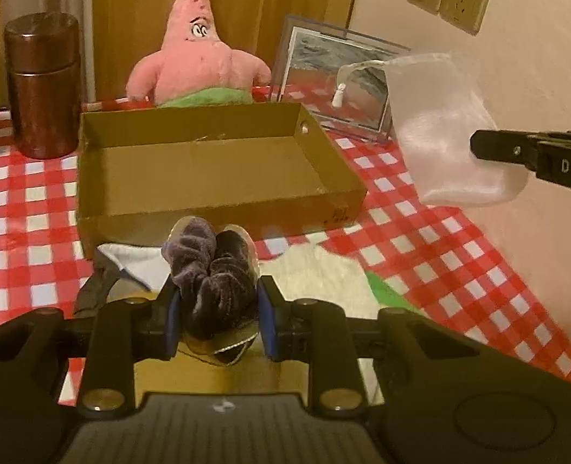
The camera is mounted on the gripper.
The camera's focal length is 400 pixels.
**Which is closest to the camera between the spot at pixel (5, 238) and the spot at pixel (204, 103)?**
spot at pixel (5, 238)

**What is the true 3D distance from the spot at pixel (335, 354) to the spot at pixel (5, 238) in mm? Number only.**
450

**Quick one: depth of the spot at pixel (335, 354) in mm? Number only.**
81

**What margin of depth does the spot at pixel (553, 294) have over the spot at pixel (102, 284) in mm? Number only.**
120

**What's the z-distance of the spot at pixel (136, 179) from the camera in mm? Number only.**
503

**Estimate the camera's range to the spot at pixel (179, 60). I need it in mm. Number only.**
522

